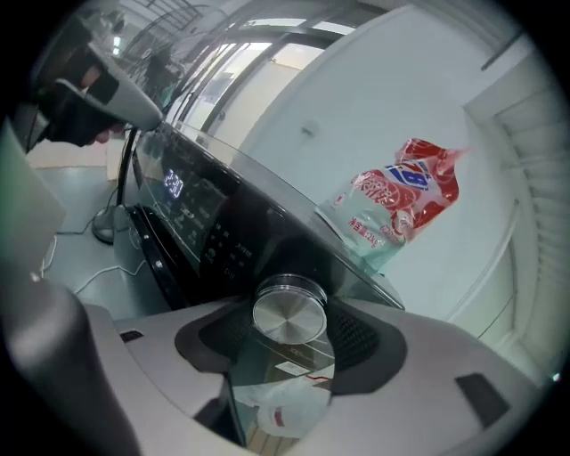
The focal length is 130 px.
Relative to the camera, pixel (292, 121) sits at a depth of 787mm.
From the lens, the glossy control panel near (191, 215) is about 120mm away.
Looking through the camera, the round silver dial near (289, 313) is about 89mm away.
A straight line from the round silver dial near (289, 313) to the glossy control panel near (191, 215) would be 128mm long.
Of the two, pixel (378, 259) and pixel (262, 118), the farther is pixel (262, 118).
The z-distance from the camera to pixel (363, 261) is 147mm.
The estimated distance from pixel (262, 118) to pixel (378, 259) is 1154mm.
